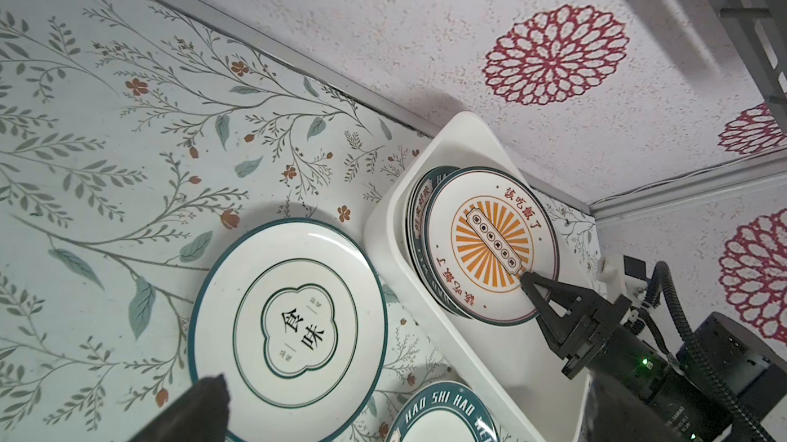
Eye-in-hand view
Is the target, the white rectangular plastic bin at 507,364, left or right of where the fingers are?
right
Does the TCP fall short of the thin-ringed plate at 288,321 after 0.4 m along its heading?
No
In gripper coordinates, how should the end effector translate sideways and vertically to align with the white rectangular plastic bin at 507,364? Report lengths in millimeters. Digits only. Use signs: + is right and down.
(122, 325)
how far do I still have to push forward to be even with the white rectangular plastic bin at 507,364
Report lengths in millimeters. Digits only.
269
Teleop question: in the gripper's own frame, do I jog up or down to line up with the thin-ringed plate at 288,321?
down
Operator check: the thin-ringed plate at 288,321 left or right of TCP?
left
